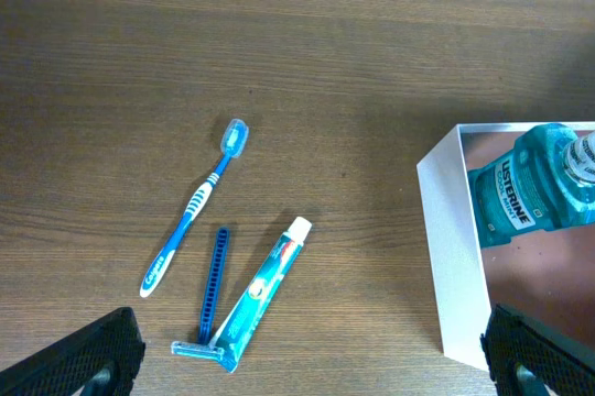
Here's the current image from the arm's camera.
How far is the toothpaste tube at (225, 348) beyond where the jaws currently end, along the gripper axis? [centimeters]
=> 14.6 cm from the fingertips.
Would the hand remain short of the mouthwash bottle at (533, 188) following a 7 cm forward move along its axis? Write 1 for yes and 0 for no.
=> 1
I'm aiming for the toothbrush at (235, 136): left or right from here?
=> The answer is left.
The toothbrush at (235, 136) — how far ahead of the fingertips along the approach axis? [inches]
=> 10.6 in more.
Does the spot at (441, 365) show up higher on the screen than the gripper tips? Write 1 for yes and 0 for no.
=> 0.
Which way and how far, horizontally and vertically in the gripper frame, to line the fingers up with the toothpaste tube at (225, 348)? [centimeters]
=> It's 7.7 cm left and 17.6 cm down in the gripper's frame.
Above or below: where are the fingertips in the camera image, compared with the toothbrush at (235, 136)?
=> In the camera image, the fingertips are below the toothbrush at (235, 136).
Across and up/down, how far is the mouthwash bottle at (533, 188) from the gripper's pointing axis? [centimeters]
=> Shift 15.4 cm right and 3.1 cm down.
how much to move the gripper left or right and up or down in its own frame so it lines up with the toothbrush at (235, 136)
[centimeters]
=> The alignment correction needed for the toothbrush at (235, 136) in the gripper frame is 7.8 cm left and 2.7 cm down.
